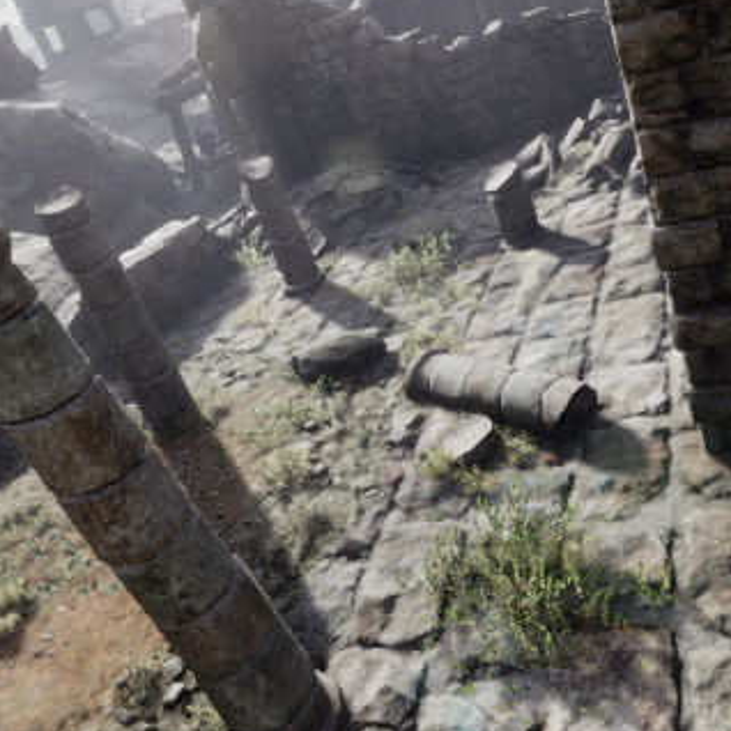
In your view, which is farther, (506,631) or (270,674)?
(506,631)

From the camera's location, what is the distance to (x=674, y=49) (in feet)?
13.2

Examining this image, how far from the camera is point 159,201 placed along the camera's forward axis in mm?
21672

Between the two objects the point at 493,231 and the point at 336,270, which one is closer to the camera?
the point at 493,231

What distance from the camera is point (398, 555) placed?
6511mm

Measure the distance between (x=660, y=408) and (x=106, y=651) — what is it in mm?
5155

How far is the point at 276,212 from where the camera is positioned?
38.3 feet

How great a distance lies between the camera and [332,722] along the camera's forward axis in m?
5.32

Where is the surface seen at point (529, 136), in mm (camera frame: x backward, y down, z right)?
(-14557, -4818, 3454)

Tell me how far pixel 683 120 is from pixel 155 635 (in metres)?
5.77

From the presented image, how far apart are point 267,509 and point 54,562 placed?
2.24m

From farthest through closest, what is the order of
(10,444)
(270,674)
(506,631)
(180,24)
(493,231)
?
(180,24) > (493,231) > (10,444) > (506,631) > (270,674)

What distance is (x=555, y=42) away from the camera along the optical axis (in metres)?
13.3

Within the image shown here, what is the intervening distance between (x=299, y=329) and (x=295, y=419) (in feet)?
8.48

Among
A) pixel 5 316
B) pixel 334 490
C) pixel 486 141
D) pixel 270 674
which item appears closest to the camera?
pixel 5 316

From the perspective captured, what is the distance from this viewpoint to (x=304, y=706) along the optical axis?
17.0 feet

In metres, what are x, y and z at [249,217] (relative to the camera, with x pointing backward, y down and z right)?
(-15.14, -3.17, -2.36)

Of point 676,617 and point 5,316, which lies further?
point 676,617

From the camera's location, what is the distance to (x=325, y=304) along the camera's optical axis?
11548 mm

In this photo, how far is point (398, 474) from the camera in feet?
24.2

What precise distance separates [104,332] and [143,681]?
412cm

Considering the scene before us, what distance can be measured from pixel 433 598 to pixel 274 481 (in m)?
2.49

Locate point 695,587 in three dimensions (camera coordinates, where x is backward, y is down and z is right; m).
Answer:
(-5.15, 1.46, 2.26)
